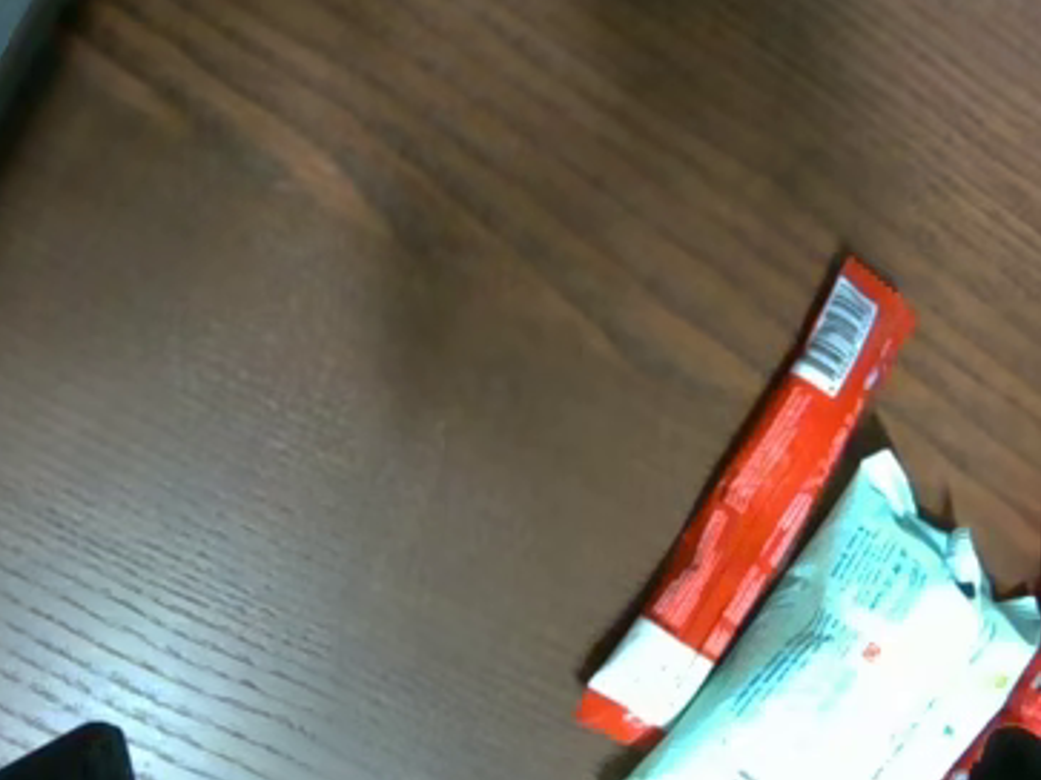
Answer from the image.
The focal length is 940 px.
The red snack pouch at pixel x=749, y=520 is roughly 2.8 cm across.
The longest measurement of the red snack pouch at pixel x=749, y=520 is around 15.4 cm.
The depth of the red snack pouch at pixel x=749, y=520 is 26.8 cm.
